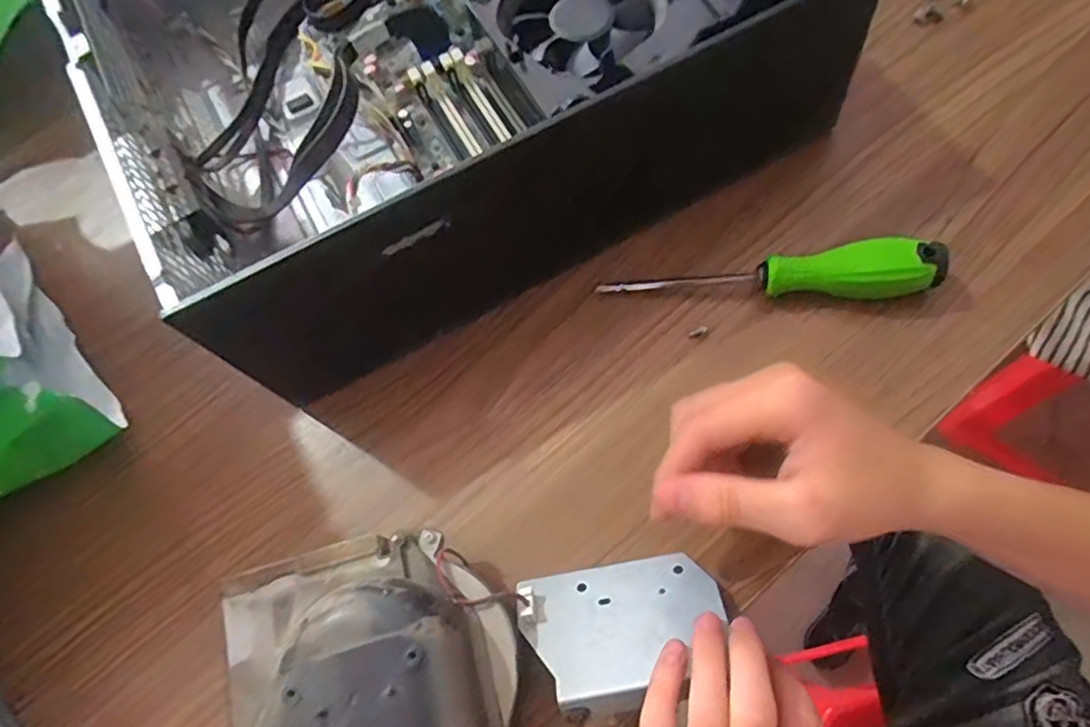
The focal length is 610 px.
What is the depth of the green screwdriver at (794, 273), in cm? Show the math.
Opposite edges: (595, 293), (949, 260)
Real size parallel to the image plane ~ 19.5 cm
Apparent size = sqrt((949 - 595)**2 + (293 - 260)**2) = 356 px
Distance = focal length * real size / apparent size = 610 * 19.5 / 356 = 33.4 cm
